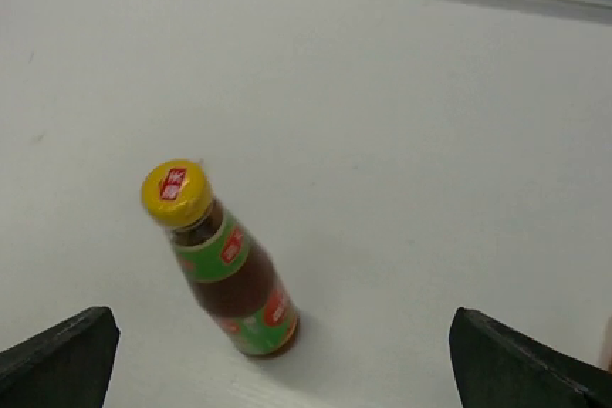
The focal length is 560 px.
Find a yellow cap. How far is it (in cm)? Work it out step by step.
Position in the image: (178, 196)
Endpoints: (153, 217), (201, 169)
Apparent size = √((201 − 153)² + (217 − 169)²) = 68 px
Physical size ≈ 3.2 cm
Distance = focal length × physical size ÷ apparent size = 560 × 3.2 ÷ 68 = 26.4 cm
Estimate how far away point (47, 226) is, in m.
0.513
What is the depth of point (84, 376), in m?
0.128
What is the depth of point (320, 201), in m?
0.463
